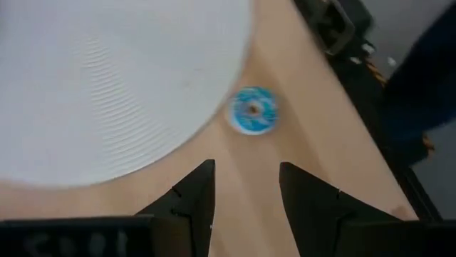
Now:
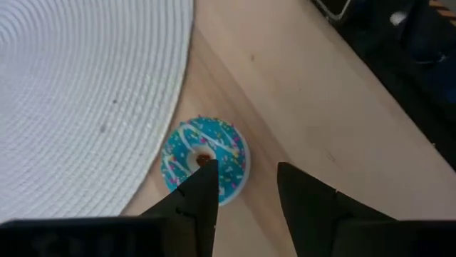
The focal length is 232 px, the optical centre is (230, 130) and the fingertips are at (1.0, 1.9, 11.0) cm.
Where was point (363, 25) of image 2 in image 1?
[341, 60]
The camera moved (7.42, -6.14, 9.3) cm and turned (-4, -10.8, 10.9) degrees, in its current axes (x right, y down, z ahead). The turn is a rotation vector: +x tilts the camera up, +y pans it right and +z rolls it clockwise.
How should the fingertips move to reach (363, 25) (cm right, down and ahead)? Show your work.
In image 1: (341, 60)
Lens distortion: small
Corrected for the turn = (341, 60) rotated by (4, 10.8, -10.9) degrees = (385, 5)
Parallax in x = 385 − 363 = 22 px
Pixels from centre = 385 − 230 = 155 px
Depth = (focal length × move right − pixels from centre × move ahead) ÷ parallax = (232 × 7.42 − 155 × 9.3) ÷ 22 = (1721.44 − 1441.5) ÷ 22 = 279.94 ÷ 22 = 12.7 cm
Right of the camera ≈ 7.4 cm
Down from the camera ≈ -5.9 cm
Offset = (right, down, depth) − fingertips = (7.4, -5.9, 12.7) − (1.0, 1.9, 11.0) = (6.4, -7.8, 1.7) cm
Between the fingers? no
